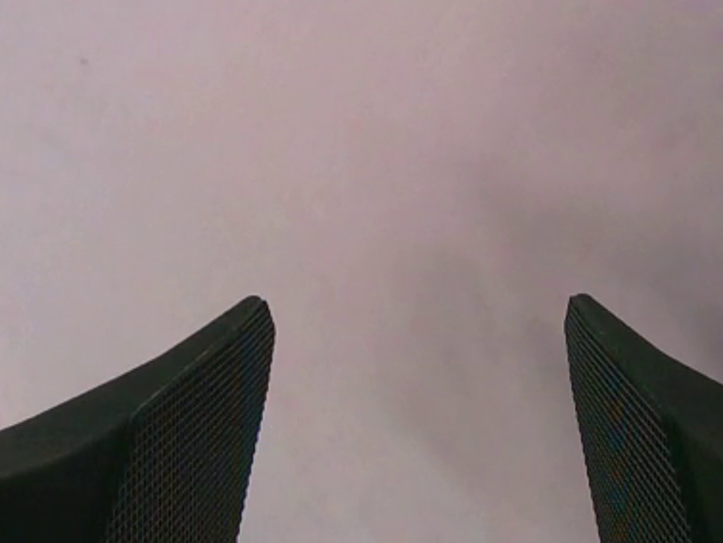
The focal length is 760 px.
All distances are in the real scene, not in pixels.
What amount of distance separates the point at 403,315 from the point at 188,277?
0.306ft

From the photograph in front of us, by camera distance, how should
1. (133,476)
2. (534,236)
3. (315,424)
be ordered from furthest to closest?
(315,424), (534,236), (133,476)

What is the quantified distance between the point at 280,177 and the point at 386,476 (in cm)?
10.4

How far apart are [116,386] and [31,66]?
0.845ft

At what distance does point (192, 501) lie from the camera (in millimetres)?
110

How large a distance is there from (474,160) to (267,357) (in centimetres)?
9.2

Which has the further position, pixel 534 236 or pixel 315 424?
pixel 315 424

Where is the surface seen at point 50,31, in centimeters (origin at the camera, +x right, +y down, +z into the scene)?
(-12.4, -9.6, 31.0)

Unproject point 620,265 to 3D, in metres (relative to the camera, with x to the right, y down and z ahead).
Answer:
(0.068, -0.001, 0.195)

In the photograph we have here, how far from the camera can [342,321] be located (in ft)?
0.827

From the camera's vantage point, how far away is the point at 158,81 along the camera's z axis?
0.921 ft

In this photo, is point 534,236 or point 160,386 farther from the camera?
point 534,236

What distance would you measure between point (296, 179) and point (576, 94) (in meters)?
0.099

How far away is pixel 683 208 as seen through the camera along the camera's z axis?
0.183 m

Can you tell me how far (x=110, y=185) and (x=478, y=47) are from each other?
16.6cm

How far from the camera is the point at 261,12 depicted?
24.7cm

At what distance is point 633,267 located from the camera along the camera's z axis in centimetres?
19.3

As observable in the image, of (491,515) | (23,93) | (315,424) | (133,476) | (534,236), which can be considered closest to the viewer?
(133,476)

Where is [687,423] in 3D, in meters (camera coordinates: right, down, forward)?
(0.037, 0.017, 0.083)

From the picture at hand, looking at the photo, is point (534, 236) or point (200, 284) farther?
point (200, 284)

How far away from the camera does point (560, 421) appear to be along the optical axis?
214 mm

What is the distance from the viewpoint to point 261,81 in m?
0.253

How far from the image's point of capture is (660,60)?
179 mm
